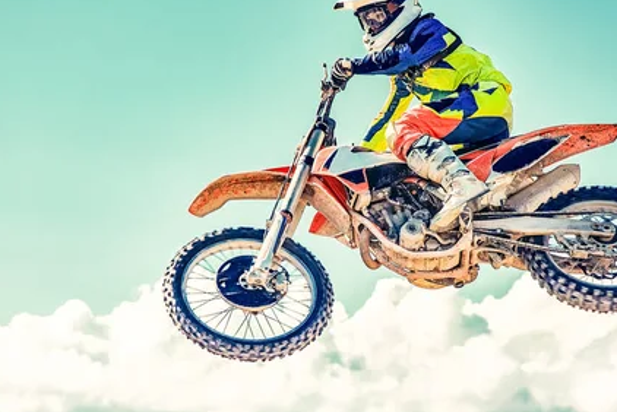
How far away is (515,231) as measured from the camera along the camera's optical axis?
1074cm

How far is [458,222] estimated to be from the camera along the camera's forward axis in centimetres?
1065

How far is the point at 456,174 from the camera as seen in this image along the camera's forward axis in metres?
10.5

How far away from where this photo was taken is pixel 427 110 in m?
11.0

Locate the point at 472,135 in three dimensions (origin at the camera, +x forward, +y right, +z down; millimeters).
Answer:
(10929, 1623, -700)

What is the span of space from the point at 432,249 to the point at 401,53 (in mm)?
1901

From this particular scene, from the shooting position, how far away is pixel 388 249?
426 inches

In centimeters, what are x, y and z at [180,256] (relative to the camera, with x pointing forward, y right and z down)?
(1168, -134, 53)

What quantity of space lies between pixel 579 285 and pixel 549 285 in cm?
29

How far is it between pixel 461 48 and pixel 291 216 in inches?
92.6

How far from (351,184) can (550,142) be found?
78.2 inches

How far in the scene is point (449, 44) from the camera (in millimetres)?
10762

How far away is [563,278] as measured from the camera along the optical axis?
10538 millimetres

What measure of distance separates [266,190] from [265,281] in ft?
3.53

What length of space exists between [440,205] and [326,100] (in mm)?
1600

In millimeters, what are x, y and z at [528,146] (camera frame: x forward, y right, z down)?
(10757, 2141, -577)

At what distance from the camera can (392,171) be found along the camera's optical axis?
11.1m

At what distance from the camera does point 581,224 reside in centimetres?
1068
